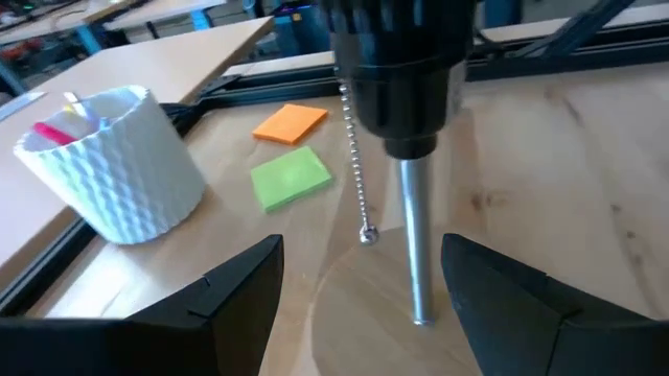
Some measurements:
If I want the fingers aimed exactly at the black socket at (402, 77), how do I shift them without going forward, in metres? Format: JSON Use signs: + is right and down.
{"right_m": 0.008, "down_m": -0.053}
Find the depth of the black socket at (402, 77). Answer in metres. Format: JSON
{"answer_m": 0.093}
